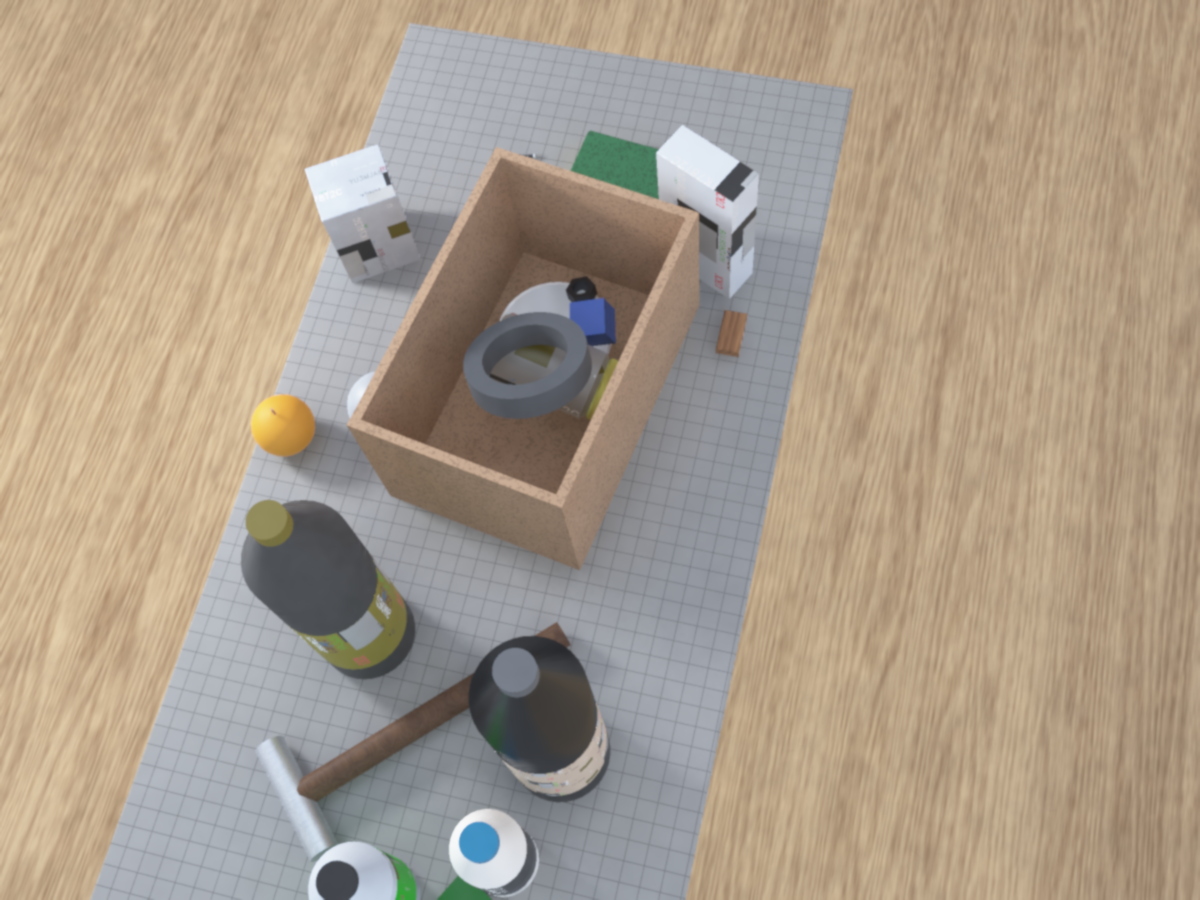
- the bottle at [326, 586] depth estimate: 0.99m
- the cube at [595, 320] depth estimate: 1.22m
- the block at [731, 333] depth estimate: 1.30m
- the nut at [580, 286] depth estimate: 1.30m
